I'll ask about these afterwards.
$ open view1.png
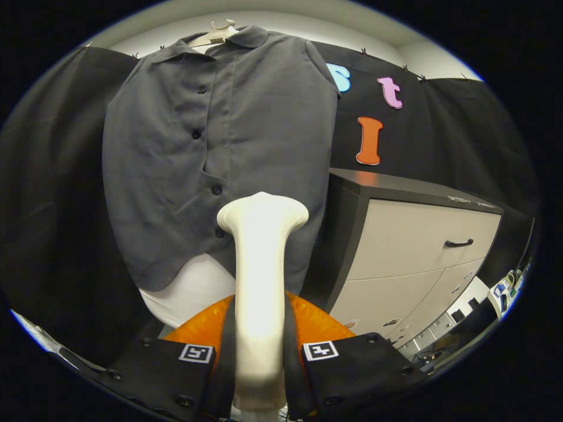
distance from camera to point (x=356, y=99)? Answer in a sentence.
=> I'd say 89.6 centimeters.
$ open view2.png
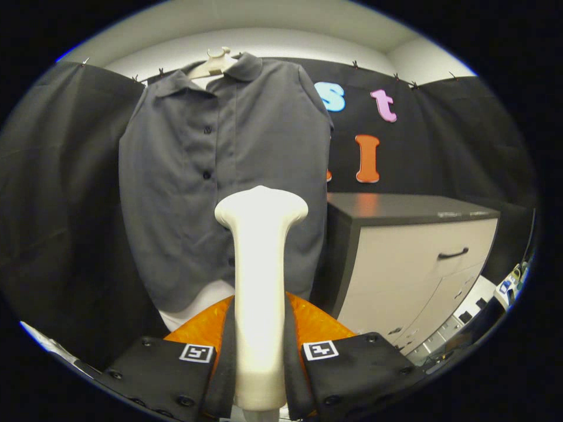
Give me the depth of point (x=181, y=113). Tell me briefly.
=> Around 30.6 centimeters.
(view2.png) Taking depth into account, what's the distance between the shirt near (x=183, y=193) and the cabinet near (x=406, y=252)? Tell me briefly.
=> Roughly 42.7 centimeters in a straight line.
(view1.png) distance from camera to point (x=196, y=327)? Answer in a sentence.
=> The depth is 8.2 centimeters.
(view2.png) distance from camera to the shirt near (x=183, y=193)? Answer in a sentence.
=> Its depth is about 31.9 centimeters.
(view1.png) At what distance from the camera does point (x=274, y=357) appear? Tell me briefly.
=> About 7.7 centimeters from the camera.
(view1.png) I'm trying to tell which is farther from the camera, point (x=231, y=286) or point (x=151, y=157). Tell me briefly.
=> Looks like point (x=231, y=286).
